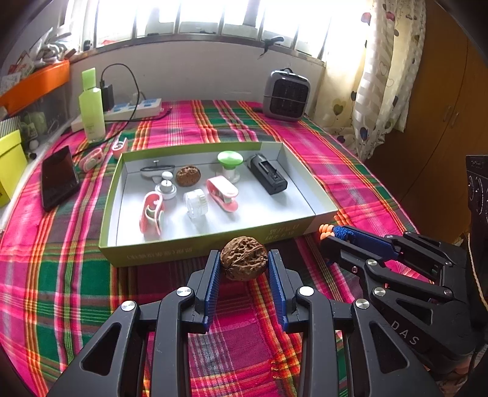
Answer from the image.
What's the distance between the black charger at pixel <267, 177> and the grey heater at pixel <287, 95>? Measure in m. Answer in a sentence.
Measured in 3D, the distance from the black charger at pixel <267, 177> to the grey heater at pixel <287, 95> is 0.301 metres.
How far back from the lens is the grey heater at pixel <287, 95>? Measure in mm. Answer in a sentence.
The camera is separated from the grey heater at pixel <287, 95> by 400 millimetres.
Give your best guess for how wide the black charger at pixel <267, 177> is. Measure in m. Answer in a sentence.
The black charger at pixel <267, 177> is roughly 0.028 metres across.
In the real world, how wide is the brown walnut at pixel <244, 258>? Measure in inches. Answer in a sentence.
A gripper closing on the brown walnut at pixel <244, 258> needs an opening of about 1.1 inches.
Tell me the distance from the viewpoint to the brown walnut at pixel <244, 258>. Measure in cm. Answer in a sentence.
The range from the camera to the brown walnut at pixel <244, 258> is 10.6 centimetres.
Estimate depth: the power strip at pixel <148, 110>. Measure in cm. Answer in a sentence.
From the viewpoint of this photo, the power strip at pixel <148, 110> is 35.3 centimetres away.
